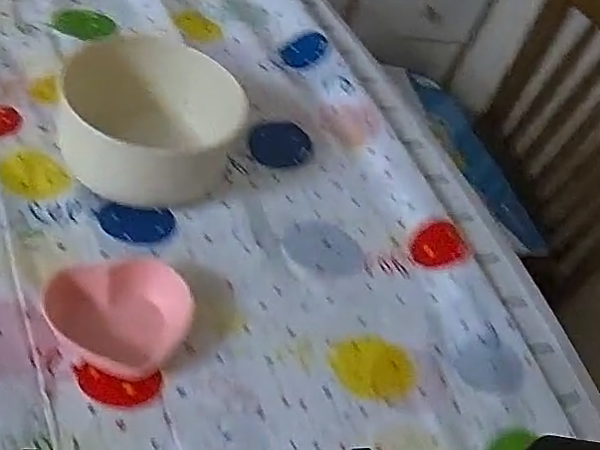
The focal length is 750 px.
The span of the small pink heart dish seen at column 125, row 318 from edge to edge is 7.0 centimeters.
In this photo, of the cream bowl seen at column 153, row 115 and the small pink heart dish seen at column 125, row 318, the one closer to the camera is the small pink heart dish.
